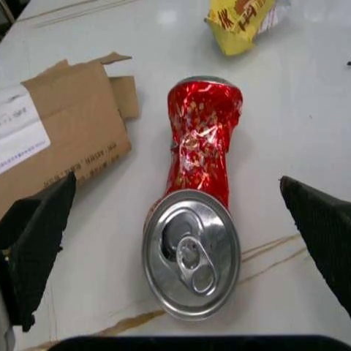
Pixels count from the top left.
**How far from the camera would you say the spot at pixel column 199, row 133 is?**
17.0 centimetres

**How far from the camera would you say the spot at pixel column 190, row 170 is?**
16.3 centimetres

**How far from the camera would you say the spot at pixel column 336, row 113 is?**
20.7 centimetres

